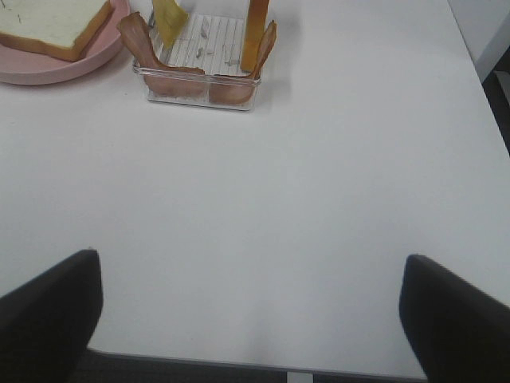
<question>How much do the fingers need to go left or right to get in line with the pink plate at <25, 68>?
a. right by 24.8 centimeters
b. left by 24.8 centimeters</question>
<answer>b.</answer>
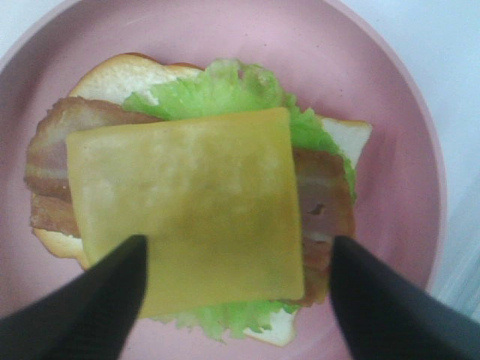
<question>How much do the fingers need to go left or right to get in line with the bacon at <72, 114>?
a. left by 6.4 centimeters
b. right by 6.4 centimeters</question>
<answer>a.</answer>
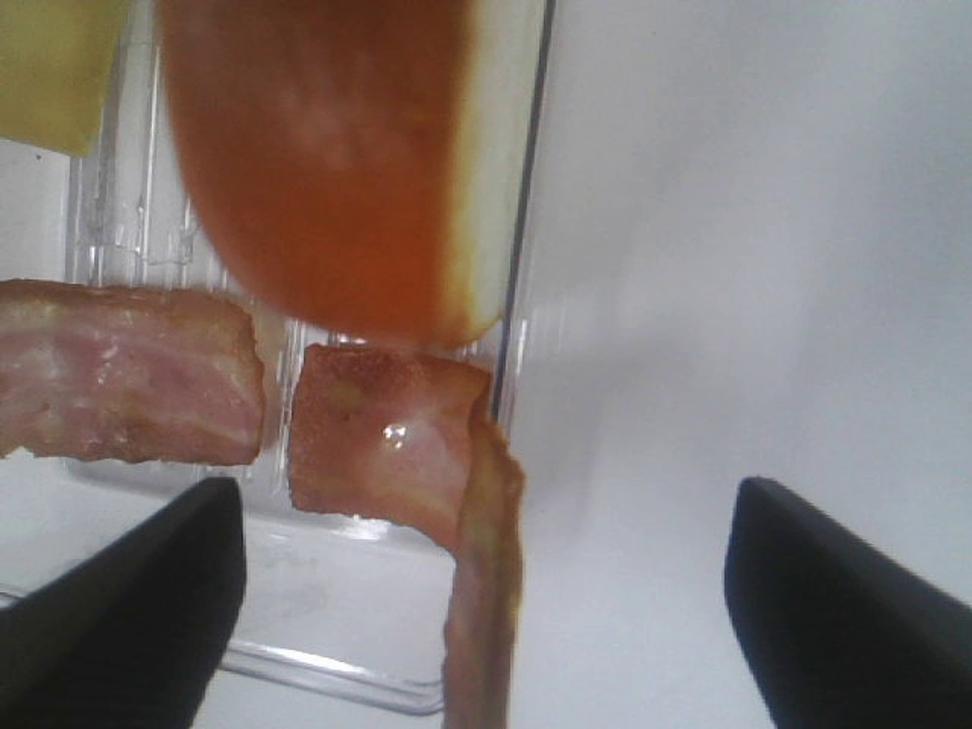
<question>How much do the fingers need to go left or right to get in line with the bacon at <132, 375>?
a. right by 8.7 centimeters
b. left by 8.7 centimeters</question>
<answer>b.</answer>
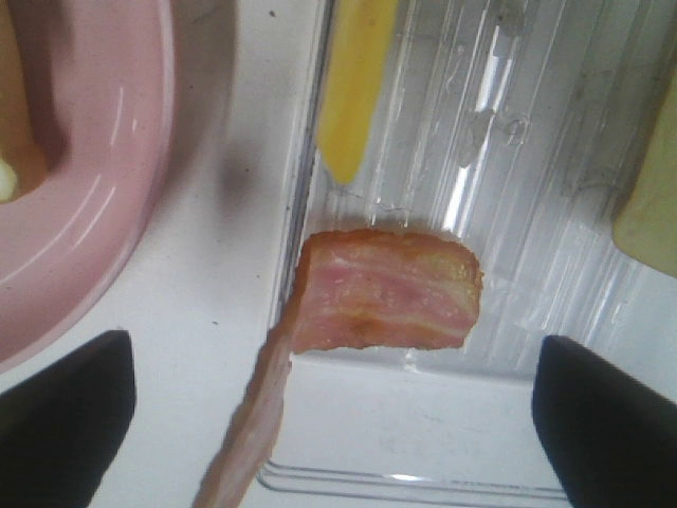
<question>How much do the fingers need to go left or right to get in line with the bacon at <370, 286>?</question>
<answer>Right by 1.2 centimeters</answer>
